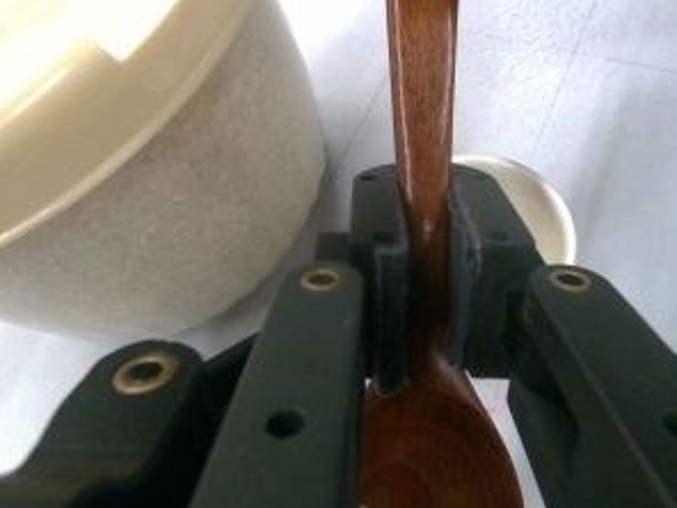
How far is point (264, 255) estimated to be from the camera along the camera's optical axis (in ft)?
0.700

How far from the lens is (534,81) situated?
0.252 meters

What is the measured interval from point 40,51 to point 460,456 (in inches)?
4.62

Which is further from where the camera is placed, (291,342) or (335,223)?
(335,223)

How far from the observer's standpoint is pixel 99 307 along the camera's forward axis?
178 mm

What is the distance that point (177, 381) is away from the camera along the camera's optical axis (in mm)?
66

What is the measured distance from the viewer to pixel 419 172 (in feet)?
0.298

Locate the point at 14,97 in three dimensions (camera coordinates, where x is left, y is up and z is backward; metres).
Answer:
(0.065, 0.032, -0.106)

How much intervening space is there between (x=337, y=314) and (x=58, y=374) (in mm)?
240

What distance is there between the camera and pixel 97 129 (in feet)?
0.372

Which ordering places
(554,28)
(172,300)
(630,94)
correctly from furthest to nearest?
(554,28)
(630,94)
(172,300)

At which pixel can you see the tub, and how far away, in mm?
(129,209), 146 mm

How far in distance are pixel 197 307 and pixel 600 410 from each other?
180 mm

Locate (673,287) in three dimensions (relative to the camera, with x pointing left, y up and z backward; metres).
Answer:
(-0.139, -0.014, -0.193)

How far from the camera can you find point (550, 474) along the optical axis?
69mm

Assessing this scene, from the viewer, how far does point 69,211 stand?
0.443 ft

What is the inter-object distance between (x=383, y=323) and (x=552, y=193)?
0.094 meters

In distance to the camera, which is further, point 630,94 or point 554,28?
point 554,28
